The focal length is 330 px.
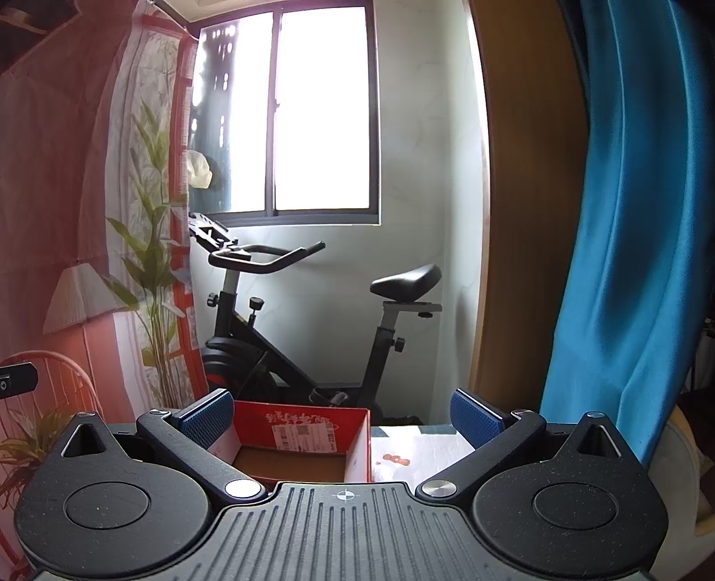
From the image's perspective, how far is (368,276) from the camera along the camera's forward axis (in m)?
1.376

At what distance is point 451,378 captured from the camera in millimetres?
1146

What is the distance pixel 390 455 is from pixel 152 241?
0.811m

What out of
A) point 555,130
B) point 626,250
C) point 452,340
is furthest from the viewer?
point 452,340

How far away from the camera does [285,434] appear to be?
0.657m

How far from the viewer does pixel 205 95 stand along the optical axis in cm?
142.8

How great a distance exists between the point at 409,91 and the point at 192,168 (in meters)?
1.021

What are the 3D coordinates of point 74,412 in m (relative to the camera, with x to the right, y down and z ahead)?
(-0.559, 0.208, 0.503)

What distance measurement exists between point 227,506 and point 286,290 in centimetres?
138.7

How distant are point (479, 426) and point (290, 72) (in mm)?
1741

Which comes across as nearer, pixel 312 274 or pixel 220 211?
pixel 312 274

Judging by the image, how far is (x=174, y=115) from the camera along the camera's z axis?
0.792 m

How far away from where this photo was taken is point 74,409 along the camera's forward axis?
1.652 ft

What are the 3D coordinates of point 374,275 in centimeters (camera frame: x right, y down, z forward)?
(12.9, -15.0, 137.4)

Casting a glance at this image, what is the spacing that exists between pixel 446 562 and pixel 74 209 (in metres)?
0.764

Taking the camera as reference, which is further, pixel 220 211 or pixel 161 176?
pixel 220 211

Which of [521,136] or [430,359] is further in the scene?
[430,359]

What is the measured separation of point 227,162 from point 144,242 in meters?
0.933

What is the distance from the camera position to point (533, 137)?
63.1 centimetres

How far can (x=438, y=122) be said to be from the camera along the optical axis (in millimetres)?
1183

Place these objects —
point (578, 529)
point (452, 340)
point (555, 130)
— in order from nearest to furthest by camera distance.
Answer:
point (578, 529), point (555, 130), point (452, 340)

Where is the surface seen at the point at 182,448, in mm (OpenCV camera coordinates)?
(-42, 35, 74)

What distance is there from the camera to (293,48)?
4.194 feet
